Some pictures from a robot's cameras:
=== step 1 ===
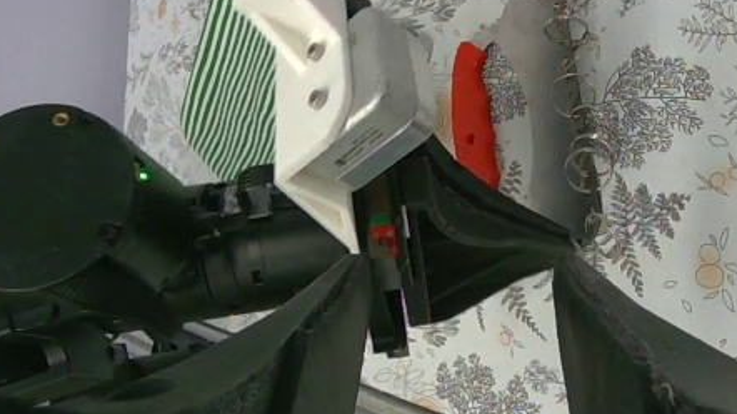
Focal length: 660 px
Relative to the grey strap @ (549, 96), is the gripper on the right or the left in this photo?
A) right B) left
B
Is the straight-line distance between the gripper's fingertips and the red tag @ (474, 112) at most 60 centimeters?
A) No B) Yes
B
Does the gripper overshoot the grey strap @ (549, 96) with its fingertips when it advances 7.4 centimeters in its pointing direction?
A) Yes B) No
B
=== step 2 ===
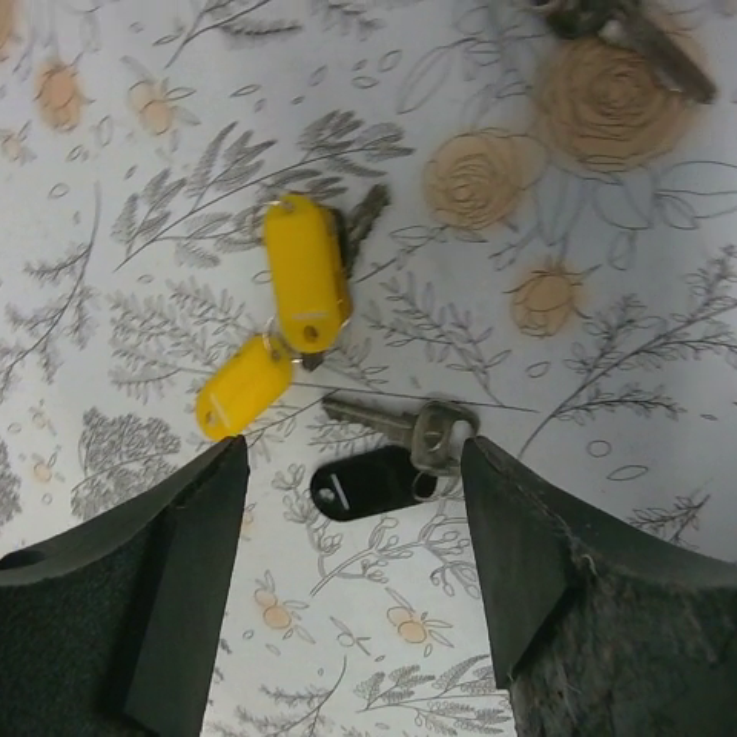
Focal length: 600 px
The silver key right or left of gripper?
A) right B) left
A
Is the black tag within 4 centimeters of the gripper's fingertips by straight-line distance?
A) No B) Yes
A
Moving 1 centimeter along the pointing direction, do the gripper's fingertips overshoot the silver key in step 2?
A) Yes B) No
B
